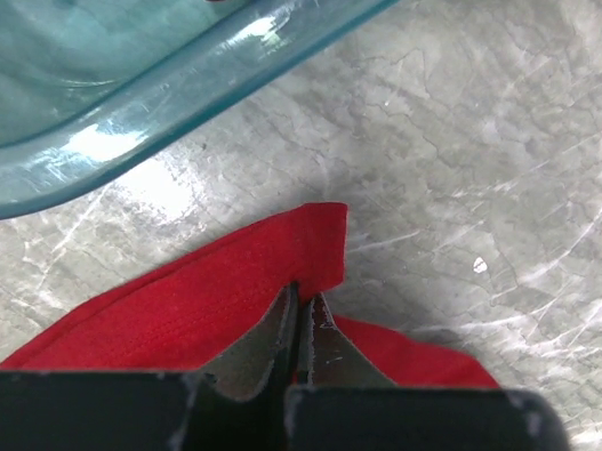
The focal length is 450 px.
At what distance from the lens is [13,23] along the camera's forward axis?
162 mm

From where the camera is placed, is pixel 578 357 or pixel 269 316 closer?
pixel 269 316

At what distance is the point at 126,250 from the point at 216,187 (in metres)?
0.047

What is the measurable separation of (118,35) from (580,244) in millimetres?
208

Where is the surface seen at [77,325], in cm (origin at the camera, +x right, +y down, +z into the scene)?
(-9.7, 4.4, 19.6)

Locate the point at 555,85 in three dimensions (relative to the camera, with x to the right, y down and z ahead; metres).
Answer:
(0.101, -0.056, 0.173)

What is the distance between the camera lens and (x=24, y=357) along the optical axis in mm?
201

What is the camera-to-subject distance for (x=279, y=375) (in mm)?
79

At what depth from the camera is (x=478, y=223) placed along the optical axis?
0.622 ft

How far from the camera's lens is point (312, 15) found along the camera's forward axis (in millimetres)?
85

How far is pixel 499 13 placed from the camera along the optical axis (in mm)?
165

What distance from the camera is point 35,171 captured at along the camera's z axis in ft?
0.310

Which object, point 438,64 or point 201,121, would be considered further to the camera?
point 438,64

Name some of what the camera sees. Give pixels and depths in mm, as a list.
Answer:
- red cloth (245, 287): 190 mm

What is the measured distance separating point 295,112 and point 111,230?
8.9 centimetres

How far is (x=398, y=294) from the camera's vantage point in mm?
199

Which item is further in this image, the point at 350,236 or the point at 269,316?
the point at 350,236

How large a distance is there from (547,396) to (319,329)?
180mm
